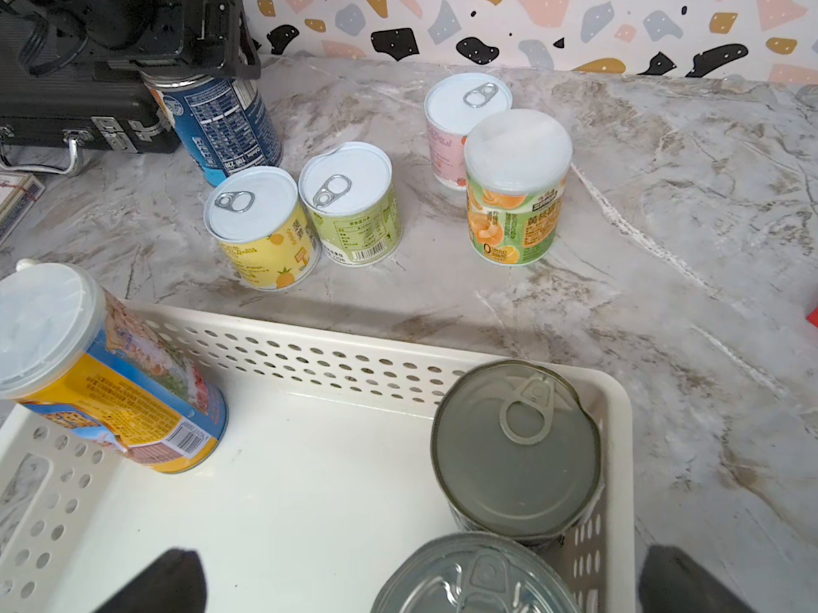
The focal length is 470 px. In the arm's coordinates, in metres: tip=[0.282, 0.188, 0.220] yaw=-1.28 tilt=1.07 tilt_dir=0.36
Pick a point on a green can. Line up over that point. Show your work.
Green can: at (345, 185)
Spot straight below the gripper: (463, 606)
Offset right in the image ≈ -0.084 m
Offset up in the image ≈ 0.267 m
Image right, in the arm's axes = (cos(yaw), sin(yaw)) = (cos(-1.28), sin(-1.28)) = (0.287, -0.958)
Image up, in the arm's axes = (-sin(yaw), cos(yaw)) = (0.958, 0.287)
Move = offset right * image right + offset up * image up = -0.084 * (0.287, -0.958) + 0.267 * (0.958, 0.287) = (0.232, 0.157) m
Target = tip + move = (0.282, 0.188) + (0.232, 0.157) = (0.514, 0.345) m
Distance to move = sqrt(0.232^2 + 0.157^2) = 0.280 m
Already lined up (within 0.02 m)? 0.280 >= 0.02, so no
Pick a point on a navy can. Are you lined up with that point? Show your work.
Navy can: at (215, 107)
Spot straight below the gripper: (463, 606)
Offset right in the image ≈ -0.194 m
Offset up in the image ≈ 0.336 m
Image right, in the arm's axes = (cos(yaw), sin(yaw)) = (cos(-1.28), sin(-1.28)) = (0.287, -0.958)
Image up, in the arm's axes = (-sin(yaw), cos(yaw)) = (0.958, 0.287)
Move = offset right * image right + offset up * image up = -0.194 * (0.287, -0.958) + 0.336 * (0.958, 0.287) = (0.266, 0.282) m
Target = tip + move = (0.282, 0.188) + (0.266, 0.282) = (0.548, 0.470) m
Distance to move = sqrt(0.266^2 + 0.282^2) = 0.388 m
Lined up (within 0.02 m)? 0.388 >= 0.02, so no
